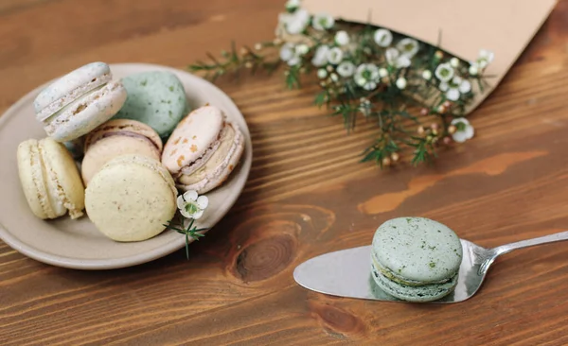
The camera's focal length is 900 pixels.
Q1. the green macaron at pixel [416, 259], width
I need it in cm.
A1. ~4.1cm.

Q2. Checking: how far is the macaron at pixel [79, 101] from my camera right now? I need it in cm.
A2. ~45.8cm.

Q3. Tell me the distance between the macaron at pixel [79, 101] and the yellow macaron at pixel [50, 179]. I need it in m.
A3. ~0.042m.

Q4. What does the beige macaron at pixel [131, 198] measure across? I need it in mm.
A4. ~45mm.

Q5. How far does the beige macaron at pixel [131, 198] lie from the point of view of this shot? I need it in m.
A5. ~0.446m.

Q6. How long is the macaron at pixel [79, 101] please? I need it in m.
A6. ~0.045m.

